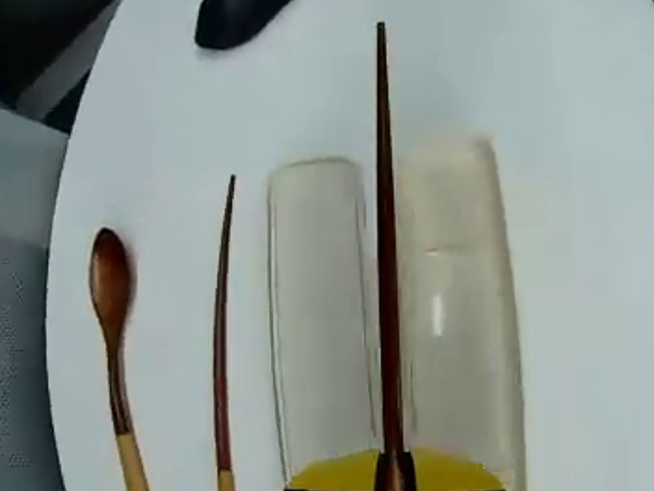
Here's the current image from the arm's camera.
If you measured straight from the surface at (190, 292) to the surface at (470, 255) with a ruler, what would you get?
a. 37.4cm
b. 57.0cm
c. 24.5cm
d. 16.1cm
d. 16.1cm

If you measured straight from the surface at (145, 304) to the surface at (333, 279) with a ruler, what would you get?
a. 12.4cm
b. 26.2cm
a. 12.4cm

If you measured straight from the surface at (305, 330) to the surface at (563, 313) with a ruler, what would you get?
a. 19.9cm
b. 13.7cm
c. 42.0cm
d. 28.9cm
b. 13.7cm

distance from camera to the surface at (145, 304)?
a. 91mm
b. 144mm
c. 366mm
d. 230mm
d. 230mm

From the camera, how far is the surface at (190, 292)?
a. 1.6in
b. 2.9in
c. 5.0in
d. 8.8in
d. 8.8in

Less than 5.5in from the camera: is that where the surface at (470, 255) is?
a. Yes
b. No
b. No

